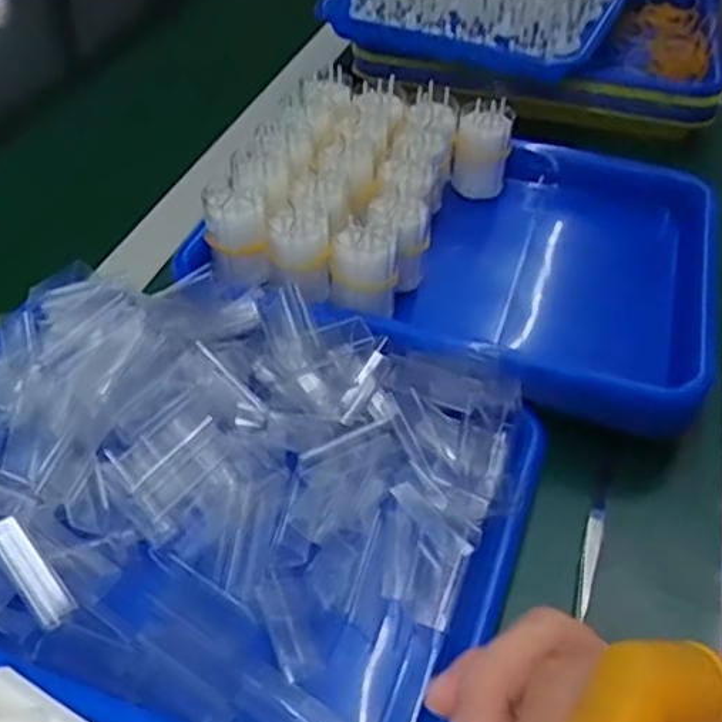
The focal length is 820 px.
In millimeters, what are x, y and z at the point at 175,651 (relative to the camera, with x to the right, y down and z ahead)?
(-83, 131, 369)

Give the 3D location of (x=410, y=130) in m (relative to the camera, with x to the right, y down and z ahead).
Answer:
(0.036, -0.165, 0.591)

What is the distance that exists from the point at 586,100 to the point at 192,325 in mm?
465

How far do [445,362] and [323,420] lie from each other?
80 millimetres

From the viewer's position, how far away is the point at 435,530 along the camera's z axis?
1.381 ft

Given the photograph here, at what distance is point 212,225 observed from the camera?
52.0 cm

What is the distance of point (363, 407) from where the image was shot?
1.473 feet

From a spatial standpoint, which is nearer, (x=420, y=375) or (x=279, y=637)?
(x=279, y=637)

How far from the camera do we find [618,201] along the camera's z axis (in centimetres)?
63.5

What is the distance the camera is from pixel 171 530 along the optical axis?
41.6cm

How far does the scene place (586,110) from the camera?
769 mm

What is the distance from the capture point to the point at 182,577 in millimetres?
399

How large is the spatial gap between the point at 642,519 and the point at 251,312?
0.875 ft

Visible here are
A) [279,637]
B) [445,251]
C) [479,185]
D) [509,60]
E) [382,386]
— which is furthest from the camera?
[509,60]

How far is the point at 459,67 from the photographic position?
756mm

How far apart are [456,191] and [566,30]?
24.7cm

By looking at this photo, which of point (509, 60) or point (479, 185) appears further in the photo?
point (509, 60)

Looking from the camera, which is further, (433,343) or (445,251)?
(445,251)

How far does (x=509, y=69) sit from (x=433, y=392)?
1.292 ft

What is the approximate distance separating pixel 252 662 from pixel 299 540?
2.36 inches

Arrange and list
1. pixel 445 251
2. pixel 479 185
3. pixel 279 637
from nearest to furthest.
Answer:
1. pixel 279 637
2. pixel 445 251
3. pixel 479 185

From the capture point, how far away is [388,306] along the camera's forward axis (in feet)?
1.73

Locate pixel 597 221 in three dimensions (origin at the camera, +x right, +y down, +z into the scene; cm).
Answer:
(18.0, -10.6, 62.7)
